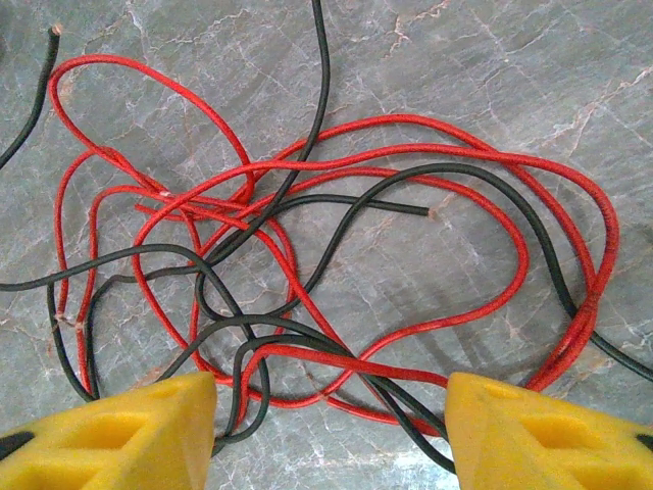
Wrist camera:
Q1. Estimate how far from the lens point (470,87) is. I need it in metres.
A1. 0.145 metres

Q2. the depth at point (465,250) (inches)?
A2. 5.7 inches

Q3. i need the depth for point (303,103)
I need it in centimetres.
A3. 17.0 centimetres

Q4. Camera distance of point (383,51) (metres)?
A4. 0.157 metres

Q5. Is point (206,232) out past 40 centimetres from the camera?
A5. no

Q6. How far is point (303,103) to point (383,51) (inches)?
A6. 1.5 inches

